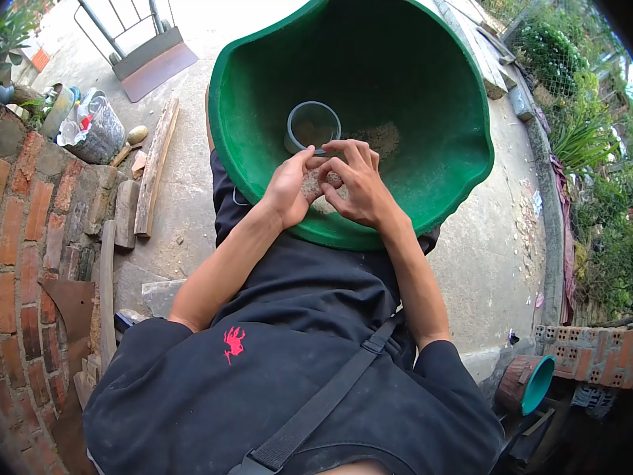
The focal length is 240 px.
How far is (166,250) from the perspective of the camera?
0.81 metres

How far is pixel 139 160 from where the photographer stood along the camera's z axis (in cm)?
78.5

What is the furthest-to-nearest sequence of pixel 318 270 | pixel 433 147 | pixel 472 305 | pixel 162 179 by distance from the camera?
pixel 472 305, pixel 162 179, pixel 433 147, pixel 318 270

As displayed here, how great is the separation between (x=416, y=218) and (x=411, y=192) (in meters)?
0.08

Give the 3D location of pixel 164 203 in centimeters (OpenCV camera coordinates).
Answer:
(-60.6, -13.7, 83.3)

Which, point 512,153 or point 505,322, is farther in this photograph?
point 512,153

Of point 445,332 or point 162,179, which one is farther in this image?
point 162,179

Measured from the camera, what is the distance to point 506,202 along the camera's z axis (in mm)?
1091

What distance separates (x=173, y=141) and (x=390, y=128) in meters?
0.89

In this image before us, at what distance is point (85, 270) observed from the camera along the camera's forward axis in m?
0.64

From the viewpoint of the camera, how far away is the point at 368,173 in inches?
13.53

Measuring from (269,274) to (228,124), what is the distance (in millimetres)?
237

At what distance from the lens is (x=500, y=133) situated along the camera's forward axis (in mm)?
1195

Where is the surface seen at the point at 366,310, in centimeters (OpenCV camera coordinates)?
(7.6, 10.9, 34.8)

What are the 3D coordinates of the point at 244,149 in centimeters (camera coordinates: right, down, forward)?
(-11.8, -14.6, 37.3)

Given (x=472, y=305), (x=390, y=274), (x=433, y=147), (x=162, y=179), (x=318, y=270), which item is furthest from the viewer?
(x=472, y=305)

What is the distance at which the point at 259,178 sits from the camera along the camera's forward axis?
14.85 inches

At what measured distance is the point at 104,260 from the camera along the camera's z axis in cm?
65.2

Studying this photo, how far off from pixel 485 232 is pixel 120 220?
5.464 ft

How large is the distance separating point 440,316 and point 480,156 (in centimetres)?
29.1

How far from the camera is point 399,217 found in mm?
349

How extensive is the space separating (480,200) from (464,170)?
0.90 m

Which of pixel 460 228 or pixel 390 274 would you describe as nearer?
pixel 390 274
